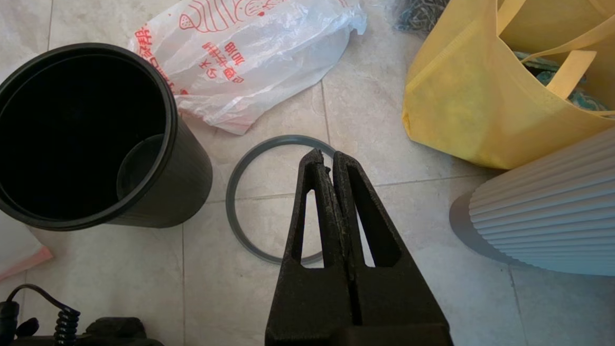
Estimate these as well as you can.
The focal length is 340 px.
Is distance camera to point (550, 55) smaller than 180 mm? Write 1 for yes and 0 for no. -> 0
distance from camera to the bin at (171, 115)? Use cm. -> 44 cm
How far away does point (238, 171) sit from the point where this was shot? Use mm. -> 688 mm
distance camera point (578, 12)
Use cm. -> 42 cm
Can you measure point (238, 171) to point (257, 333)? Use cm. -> 31 cm
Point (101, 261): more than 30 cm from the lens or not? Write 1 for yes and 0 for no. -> 1
